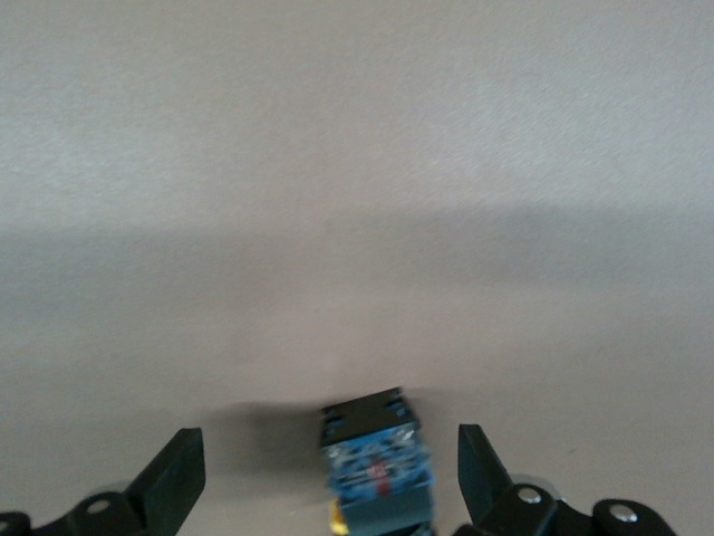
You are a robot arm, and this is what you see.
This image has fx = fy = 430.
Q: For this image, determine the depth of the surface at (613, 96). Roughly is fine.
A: 16 centimeters
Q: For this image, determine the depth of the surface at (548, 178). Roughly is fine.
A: 16 centimeters
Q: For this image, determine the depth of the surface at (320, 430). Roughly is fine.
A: 17 centimeters
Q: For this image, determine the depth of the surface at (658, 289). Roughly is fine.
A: 17 centimeters
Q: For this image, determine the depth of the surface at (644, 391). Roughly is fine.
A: 18 centimeters
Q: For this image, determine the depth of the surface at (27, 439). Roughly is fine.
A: 16 centimeters
